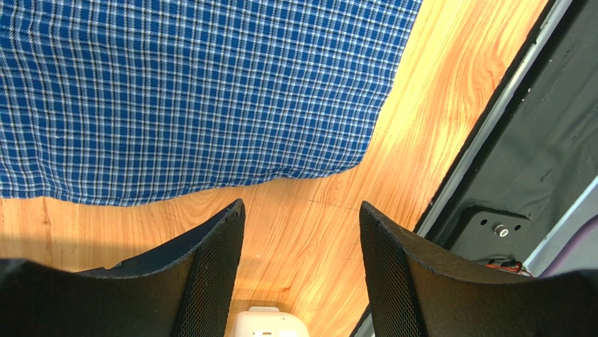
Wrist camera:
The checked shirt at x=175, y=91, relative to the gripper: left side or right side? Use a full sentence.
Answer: With the gripper as reference, the checked shirt at x=175, y=91 sits to the left.
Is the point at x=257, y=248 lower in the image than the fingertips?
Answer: Yes.
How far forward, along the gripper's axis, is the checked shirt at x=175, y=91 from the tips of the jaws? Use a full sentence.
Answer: Moving straight along its axis, the tool tip reaches the level of the checked shirt at x=175, y=91 after 5.2 centimetres.
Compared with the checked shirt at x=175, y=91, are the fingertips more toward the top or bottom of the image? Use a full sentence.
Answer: The fingertips are closer to the bottom edge than the checked shirt at x=175, y=91.
